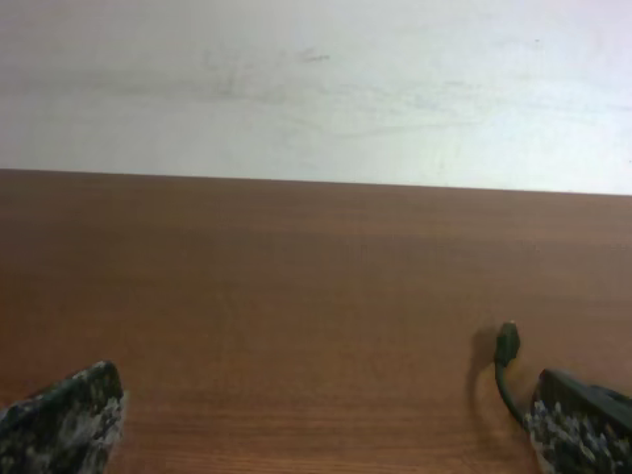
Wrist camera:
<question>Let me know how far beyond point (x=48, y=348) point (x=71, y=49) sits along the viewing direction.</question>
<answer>In this image, point (x=71, y=49) is behind point (x=48, y=348) by roughly 0.228 metres.</answer>
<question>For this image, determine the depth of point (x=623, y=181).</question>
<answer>From where the picture was taken, point (x=623, y=181) is about 0.594 metres away.</answer>
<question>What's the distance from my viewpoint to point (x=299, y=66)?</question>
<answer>From where the picture was taken, point (x=299, y=66) is about 0.556 metres away.</answer>
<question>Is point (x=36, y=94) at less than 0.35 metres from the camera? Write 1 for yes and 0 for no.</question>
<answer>0</answer>
